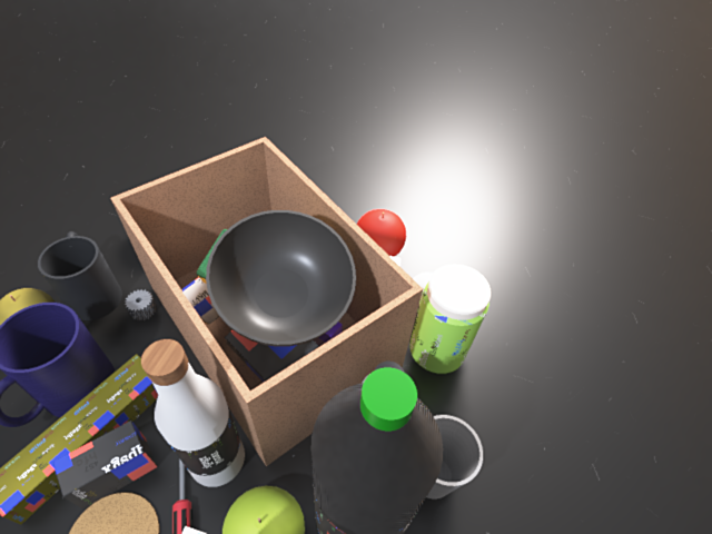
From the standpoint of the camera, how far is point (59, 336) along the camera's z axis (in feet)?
1.845

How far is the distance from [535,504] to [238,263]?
412mm

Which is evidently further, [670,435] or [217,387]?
[670,435]

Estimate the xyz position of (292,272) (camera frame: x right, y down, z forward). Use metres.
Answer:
(-0.072, 0.006, 0.541)

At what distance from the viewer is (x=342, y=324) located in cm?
64.9

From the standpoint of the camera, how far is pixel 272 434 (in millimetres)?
481

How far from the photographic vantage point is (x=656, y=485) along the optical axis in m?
0.540

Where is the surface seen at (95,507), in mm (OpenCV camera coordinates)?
(-267, 246, 495)

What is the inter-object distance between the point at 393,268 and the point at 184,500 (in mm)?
318

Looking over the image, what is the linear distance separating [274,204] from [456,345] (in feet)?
1.065

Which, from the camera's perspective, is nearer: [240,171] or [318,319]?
[318,319]

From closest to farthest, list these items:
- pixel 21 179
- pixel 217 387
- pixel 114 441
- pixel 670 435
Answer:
pixel 217 387, pixel 114 441, pixel 670 435, pixel 21 179

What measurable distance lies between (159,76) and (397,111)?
0.503 metres

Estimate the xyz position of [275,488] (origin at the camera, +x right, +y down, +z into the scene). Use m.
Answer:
(-0.078, 0.214, 0.468)

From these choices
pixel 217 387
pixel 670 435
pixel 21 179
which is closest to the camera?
pixel 217 387

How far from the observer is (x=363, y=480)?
286 mm

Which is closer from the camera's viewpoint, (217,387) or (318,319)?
(217,387)

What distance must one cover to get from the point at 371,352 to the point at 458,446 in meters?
0.135

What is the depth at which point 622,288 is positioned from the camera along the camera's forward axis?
0.715 metres

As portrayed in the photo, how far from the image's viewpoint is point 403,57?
111.2 centimetres

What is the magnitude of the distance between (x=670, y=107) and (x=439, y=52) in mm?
511

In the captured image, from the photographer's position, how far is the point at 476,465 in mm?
461

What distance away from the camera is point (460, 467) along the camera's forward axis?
1.673 ft
